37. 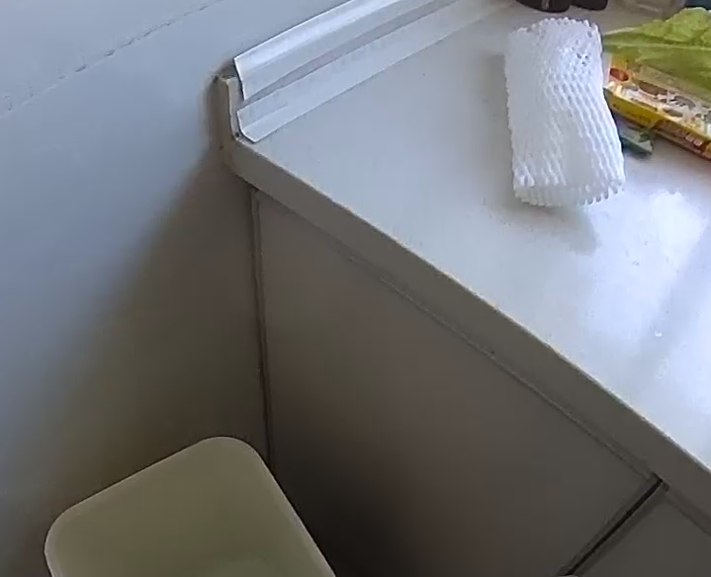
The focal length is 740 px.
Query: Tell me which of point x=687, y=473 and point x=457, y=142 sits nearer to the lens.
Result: point x=687, y=473
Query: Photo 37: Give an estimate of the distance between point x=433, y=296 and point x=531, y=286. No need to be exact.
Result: 7 cm
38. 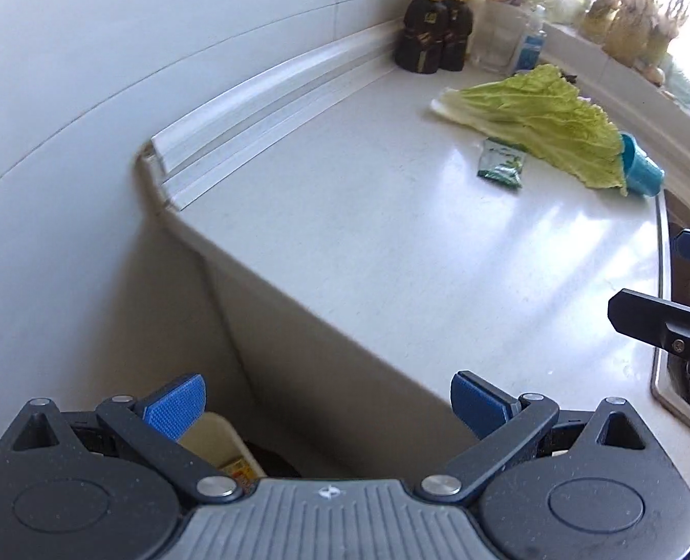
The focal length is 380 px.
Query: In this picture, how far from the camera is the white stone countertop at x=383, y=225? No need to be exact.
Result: 28 cm
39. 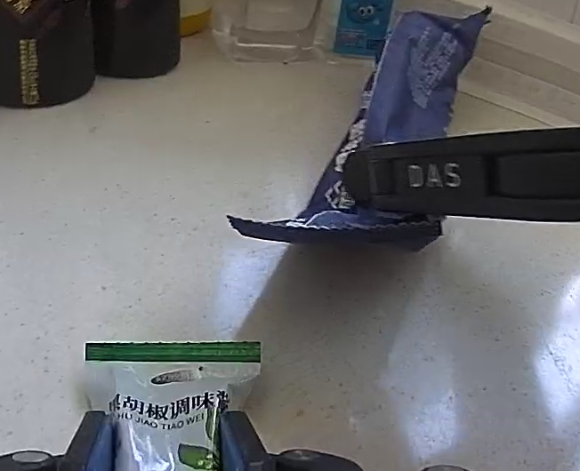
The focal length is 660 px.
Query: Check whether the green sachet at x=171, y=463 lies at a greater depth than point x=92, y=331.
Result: nope
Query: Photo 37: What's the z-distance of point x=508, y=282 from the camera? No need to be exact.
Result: 48 cm
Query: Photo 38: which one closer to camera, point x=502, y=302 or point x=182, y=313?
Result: point x=502, y=302
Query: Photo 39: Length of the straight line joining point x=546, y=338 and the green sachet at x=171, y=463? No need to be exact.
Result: 16 cm
